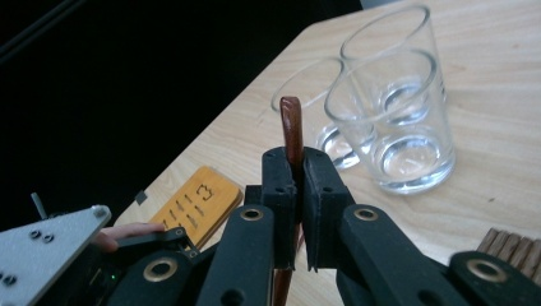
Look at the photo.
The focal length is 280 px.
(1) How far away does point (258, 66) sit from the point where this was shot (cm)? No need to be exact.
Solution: ~150 cm
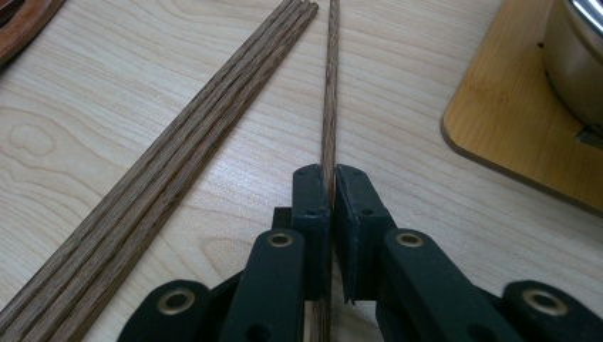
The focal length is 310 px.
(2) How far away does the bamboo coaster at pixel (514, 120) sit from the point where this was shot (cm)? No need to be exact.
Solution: ~12 cm
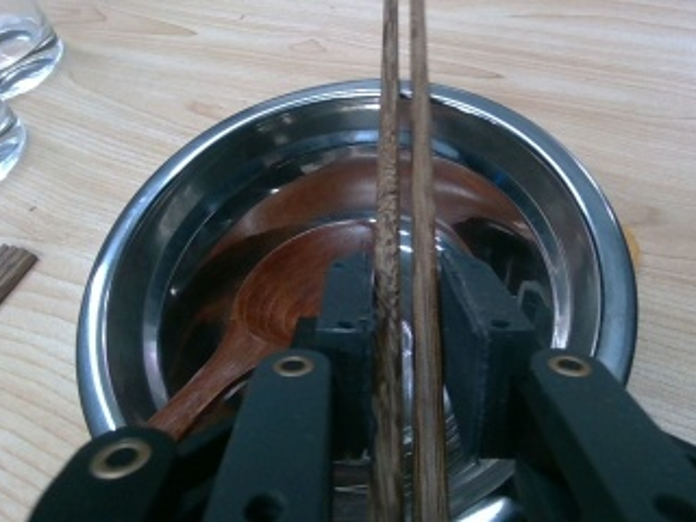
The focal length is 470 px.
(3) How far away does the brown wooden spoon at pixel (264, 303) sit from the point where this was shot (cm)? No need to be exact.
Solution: ~14 cm
